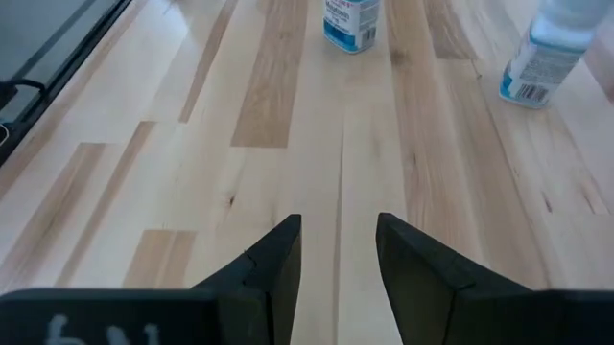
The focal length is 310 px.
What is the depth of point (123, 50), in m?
0.338
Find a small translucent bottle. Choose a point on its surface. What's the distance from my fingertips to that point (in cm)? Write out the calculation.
Where the fingertips would meet: at (340, 227), depth ≈ 10.9 cm
Small translucent bottle: at (559, 36), depth ≈ 20.9 cm
Ahead = object depth - fingertip depth = 20.9 - 10.9 = 10.0 cm
Right of the fingertips ≈ 15.9 cm
Down from the fingertips ≈ -11.2 cm
Total distance = sqrt(ahead^2 + right^2 + down^2) = sqrt(10.0^2 + 15.9^2 + (-11.2)^2) = 21.9 cm
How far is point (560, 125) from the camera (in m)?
0.244
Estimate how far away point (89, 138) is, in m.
0.263
